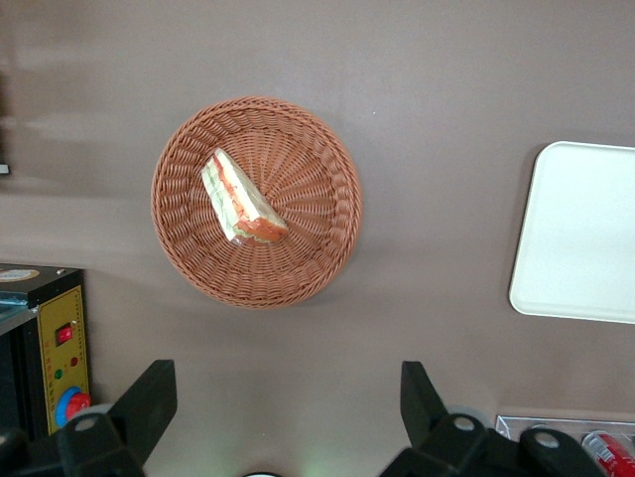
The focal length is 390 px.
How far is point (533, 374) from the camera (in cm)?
63.5
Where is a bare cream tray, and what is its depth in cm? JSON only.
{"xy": [580, 233], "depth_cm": 58.3}
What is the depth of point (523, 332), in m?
0.620
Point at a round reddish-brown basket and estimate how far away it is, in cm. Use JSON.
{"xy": [309, 168], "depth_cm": 55.8}
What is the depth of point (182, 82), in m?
0.551
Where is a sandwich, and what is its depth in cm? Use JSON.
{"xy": [241, 204], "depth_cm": 47.2}
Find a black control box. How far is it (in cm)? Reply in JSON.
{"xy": [45, 348], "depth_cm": 53.4}
